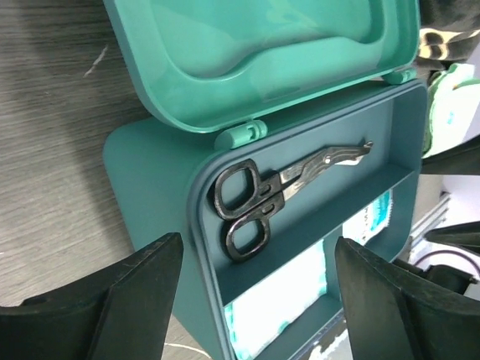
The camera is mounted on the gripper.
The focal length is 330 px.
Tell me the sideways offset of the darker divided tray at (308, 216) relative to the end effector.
Probably 34 mm right.
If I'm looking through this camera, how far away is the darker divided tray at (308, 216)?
226 mm, roughly.
